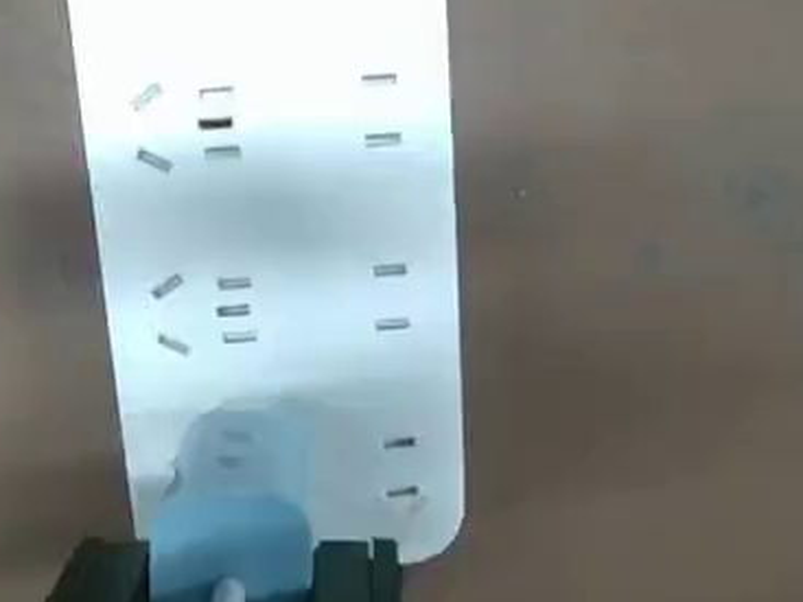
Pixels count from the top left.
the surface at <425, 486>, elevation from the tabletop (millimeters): 24
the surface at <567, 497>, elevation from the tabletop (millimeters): 0
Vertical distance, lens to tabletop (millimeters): 210
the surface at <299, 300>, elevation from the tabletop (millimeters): 23
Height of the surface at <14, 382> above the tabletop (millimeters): 0
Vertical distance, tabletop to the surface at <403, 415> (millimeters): 24
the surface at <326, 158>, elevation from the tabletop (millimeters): 23
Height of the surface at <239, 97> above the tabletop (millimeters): 22
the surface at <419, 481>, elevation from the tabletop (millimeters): 24
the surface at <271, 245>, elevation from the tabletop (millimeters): 23
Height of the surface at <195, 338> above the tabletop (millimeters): 23
